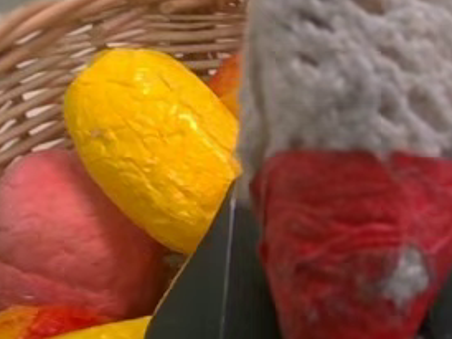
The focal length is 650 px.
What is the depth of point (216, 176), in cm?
18.2
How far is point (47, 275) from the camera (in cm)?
18.9
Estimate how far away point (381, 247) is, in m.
0.056
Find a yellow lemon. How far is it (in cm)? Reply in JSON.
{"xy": [150, 139], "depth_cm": 18.6}
